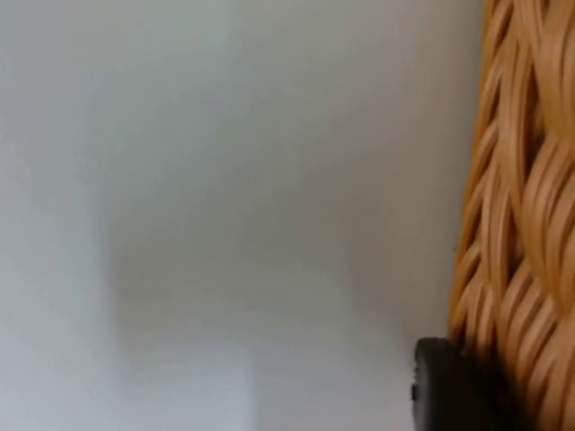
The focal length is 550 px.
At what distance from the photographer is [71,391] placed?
109mm

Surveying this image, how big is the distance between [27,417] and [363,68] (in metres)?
0.094

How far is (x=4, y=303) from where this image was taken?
10.0cm

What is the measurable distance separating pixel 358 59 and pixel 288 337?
2.33 inches

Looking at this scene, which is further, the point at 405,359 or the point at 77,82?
the point at 405,359

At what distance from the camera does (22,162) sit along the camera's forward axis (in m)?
0.094

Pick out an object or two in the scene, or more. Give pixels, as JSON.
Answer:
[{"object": "basket", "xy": [521, 225]}]

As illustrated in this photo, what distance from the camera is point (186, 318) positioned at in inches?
4.38

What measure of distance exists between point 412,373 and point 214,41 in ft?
0.288

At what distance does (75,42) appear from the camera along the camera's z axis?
91mm

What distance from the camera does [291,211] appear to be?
0.111 metres

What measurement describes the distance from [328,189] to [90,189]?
0.045m

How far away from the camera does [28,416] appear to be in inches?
4.24

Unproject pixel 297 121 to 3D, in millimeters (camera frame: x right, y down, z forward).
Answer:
(1, -20, 106)

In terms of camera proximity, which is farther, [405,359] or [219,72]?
[405,359]

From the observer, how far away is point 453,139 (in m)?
0.117

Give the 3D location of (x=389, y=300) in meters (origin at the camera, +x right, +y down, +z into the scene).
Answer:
(0.022, 0.017, 0.125)
